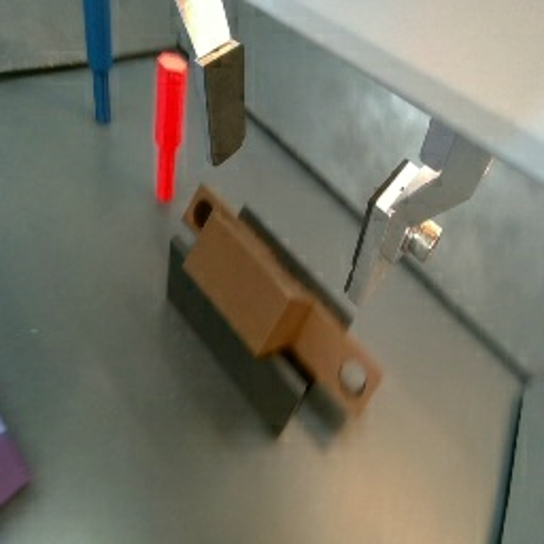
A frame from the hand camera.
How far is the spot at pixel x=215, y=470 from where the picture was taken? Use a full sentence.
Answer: The spot at pixel x=215, y=470 sits 21.0 cm from the camera.
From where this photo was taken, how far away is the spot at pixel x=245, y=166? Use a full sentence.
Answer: The spot at pixel x=245, y=166 is at a depth of 39.4 cm.
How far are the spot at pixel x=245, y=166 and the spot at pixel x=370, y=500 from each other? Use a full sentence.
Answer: Taking depth into account, the spot at pixel x=245, y=166 and the spot at pixel x=370, y=500 are 28.6 cm apart.
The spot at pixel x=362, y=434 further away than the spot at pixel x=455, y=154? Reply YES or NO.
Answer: YES
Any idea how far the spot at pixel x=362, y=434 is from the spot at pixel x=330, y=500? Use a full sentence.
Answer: The spot at pixel x=330, y=500 lies at a distance from the spot at pixel x=362, y=434 of about 4.9 cm.
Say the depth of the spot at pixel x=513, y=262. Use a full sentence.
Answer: The camera's distance to the spot at pixel x=513, y=262 comes out to 34.7 cm.
